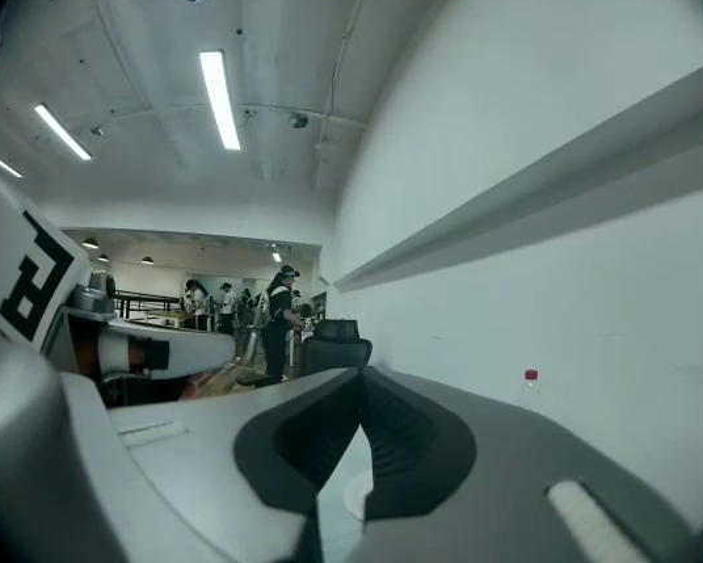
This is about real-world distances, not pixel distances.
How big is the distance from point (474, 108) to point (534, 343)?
32.80 inches

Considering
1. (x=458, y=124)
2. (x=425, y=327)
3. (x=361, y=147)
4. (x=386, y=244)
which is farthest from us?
(x=361, y=147)

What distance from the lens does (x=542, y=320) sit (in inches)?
17.29

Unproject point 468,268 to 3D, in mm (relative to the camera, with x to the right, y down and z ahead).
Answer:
(492, -53, 751)

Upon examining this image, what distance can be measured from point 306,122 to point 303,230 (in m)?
1.719

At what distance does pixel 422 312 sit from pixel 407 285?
9.42 inches

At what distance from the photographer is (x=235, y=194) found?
114.25 inches

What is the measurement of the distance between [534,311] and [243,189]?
3800mm

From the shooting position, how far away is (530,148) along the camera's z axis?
13.11 inches

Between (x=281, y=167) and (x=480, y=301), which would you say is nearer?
(x=480, y=301)

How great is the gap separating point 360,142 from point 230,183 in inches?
91.14

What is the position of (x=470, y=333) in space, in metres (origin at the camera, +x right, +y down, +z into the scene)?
(0.481, 0.218, 0.719)

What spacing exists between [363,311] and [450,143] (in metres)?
1.636

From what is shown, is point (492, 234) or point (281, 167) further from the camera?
point (281, 167)

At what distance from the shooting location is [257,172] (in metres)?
2.955

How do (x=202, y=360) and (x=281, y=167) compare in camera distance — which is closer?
(x=202, y=360)

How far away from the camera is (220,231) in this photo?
2808 millimetres

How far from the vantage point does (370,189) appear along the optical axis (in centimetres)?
157.2

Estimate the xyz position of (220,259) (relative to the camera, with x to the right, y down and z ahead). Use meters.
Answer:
(-3.403, -0.560, 4.685)

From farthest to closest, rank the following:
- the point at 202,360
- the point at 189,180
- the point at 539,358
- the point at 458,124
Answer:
1. the point at 189,180
2. the point at 458,124
3. the point at 539,358
4. the point at 202,360

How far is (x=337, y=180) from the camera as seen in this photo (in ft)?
9.678

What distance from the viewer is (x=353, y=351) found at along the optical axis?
4.388 ft

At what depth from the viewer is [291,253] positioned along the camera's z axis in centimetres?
522.3
